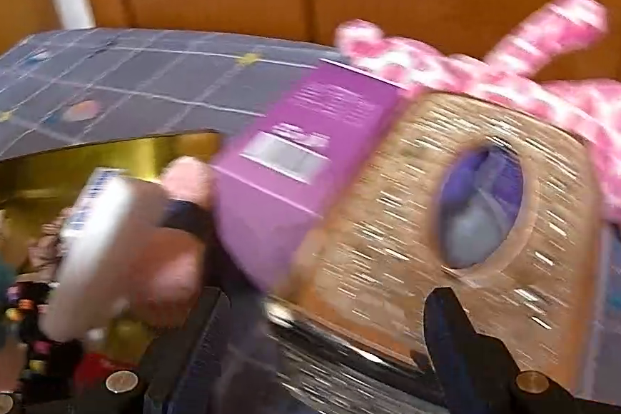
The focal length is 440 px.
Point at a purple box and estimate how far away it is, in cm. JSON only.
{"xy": [285, 168], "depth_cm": 20.6}
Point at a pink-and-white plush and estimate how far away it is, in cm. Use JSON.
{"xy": [607, 113], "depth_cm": 21.7}
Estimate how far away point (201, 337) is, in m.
0.091
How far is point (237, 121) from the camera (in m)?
0.412
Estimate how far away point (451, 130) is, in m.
0.206
